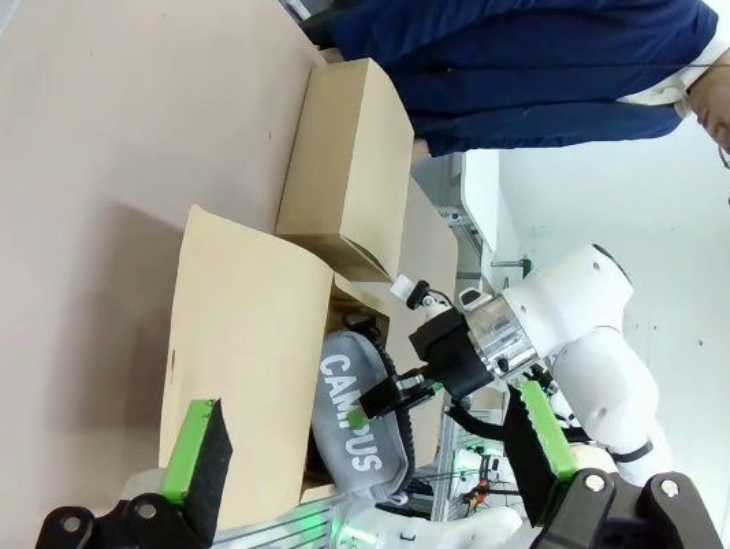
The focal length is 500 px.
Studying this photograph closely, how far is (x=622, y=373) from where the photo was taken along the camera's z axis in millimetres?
466

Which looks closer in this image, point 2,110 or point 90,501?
point 2,110

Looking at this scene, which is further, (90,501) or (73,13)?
(90,501)

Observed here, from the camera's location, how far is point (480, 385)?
51.7 centimetres

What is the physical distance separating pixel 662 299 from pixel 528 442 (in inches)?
148.38

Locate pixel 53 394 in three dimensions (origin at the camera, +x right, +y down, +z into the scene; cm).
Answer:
(-22.6, 8.8, 30.5)

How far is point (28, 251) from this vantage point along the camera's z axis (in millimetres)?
287

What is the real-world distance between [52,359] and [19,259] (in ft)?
0.252

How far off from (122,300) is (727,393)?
3.810 metres

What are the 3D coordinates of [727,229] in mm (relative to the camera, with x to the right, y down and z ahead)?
(2762, -343, 3050)

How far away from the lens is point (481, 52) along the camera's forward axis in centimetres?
81.2

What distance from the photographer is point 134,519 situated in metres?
0.086

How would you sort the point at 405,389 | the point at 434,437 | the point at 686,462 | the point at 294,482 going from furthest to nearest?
1. the point at 686,462
2. the point at 434,437
3. the point at 405,389
4. the point at 294,482

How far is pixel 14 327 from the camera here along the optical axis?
27.7 cm

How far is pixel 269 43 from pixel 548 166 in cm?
282.9

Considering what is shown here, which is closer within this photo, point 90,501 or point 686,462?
point 90,501

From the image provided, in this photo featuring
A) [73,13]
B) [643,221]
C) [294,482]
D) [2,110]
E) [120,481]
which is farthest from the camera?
[643,221]

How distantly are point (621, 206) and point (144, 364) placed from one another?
138.23 inches

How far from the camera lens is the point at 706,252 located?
3.166 meters

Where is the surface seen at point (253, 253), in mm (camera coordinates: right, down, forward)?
(-90, -17, 393)

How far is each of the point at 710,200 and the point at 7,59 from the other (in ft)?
12.156

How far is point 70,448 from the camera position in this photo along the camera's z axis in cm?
31.4

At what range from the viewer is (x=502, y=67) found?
2.706 feet
